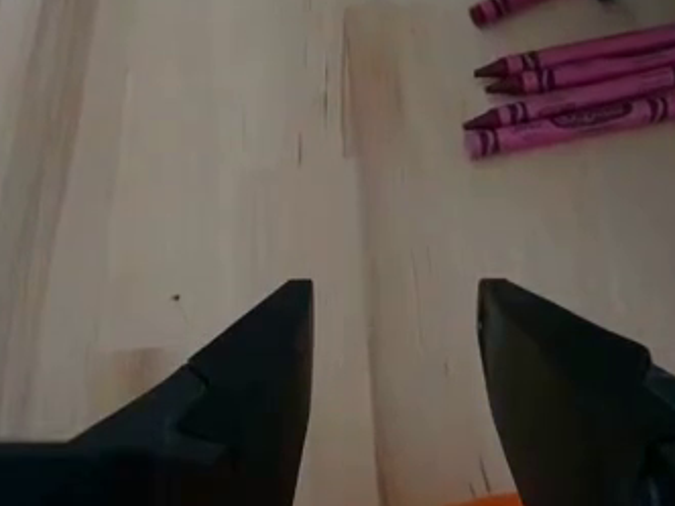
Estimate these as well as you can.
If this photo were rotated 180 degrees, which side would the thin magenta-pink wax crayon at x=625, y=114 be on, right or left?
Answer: left
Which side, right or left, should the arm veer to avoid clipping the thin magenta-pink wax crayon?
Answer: left
